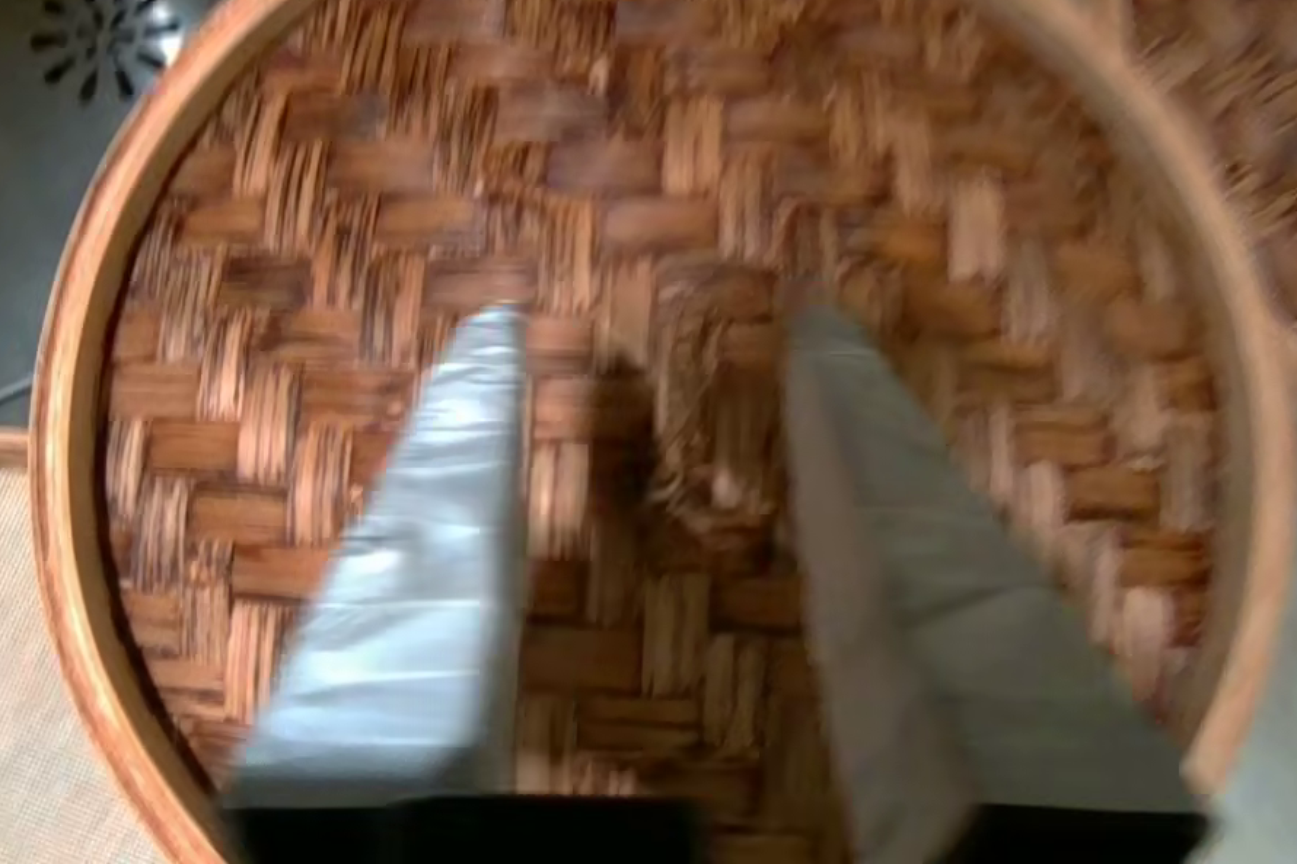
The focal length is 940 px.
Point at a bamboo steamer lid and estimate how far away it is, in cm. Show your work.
Location: (647, 75)
Endpoints: (44, 344), (1267, 344)
Apparent size = 1267 − 44 = 1223 px
True size ≈ 27.2 cm
Depth = focal length × true size / apparent size = 940 × 27.2 / 1223 = 20.9 cm
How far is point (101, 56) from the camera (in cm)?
48.0
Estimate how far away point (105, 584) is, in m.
0.208
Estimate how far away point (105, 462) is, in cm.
21.2
